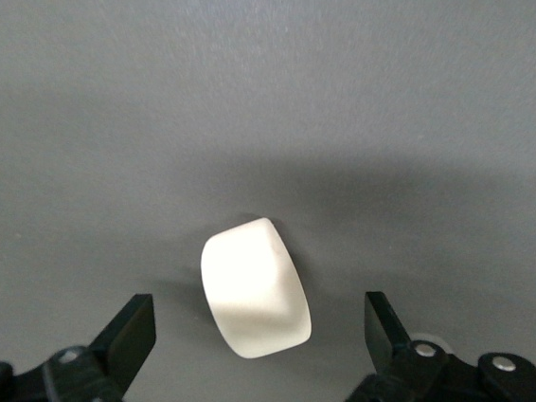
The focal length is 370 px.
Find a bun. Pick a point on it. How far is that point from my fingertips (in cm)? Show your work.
Where the fingertips would meet: at (261, 317), depth ≈ 16.4 cm
Bun: at (257, 288), depth ≈ 15.4 cm
Ahead = object depth − fingertip depth = 15.4 − 16.4 = -1.0 cm
Right of the fingertips ≈ -0.1 cm
Down from the fingertips ≈ -1.6 cm
Distance = √(ahead² + right² + down²) = √((-1.0)² + (-0.1)² + (-1.6)²) = 1.9 cm
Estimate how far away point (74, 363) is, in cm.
10.2
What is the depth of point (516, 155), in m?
0.167
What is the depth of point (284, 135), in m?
0.173
